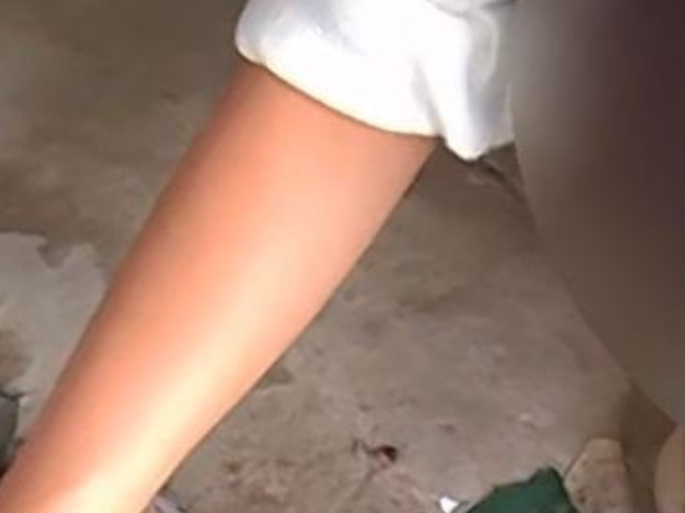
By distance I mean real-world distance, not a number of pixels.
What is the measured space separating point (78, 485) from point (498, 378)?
0.282 m

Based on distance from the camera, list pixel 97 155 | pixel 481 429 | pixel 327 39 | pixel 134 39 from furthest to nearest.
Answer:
pixel 134 39 → pixel 97 155 → pixel 481 429 → pixel 327 39

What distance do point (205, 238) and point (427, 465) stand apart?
244 mm

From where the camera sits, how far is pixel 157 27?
75.7 centimetres

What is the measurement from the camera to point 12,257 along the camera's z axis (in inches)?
25.14

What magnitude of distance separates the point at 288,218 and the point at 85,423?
87 mm

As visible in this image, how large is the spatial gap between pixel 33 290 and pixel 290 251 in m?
0.311

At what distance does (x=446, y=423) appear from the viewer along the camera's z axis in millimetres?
565

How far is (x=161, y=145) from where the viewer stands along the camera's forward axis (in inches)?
27.17

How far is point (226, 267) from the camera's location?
352 mm

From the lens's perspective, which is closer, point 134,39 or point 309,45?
point 309,45

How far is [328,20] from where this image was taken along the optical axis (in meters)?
0.319

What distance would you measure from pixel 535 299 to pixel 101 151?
0.893ft

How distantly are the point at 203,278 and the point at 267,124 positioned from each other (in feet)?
0.166

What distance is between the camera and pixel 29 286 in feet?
2.065

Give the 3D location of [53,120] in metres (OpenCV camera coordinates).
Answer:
(-0.176, -0.082, 0.704)

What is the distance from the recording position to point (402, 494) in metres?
0.544

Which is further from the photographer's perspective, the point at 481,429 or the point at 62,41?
the point at 62,41

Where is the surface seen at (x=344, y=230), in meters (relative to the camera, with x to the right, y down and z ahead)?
(0.001, -0.008, 0.365)

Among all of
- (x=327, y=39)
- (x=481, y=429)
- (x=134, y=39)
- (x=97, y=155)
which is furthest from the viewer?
(x=134, y=39)

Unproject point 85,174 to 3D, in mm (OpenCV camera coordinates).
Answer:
(-150, -48, 678)

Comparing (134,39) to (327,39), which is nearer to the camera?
(327,39)

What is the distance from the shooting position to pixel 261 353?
36.9cm
